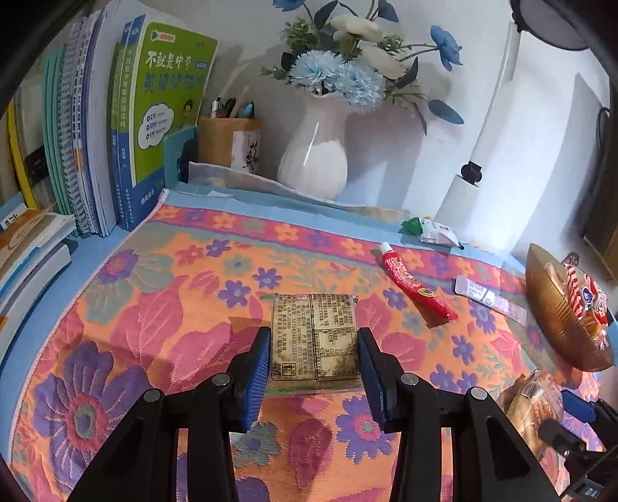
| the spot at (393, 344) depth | 18 cm |
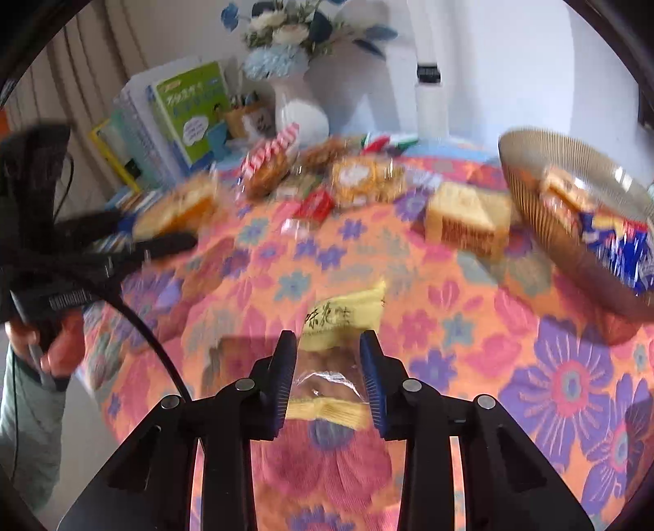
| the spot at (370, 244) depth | 23 cm |
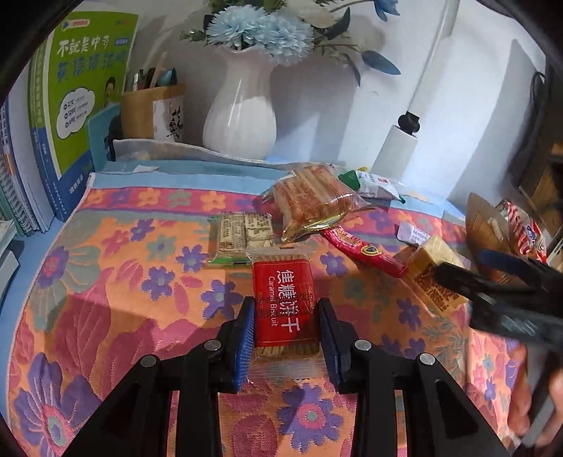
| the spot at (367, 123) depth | 30 cm |
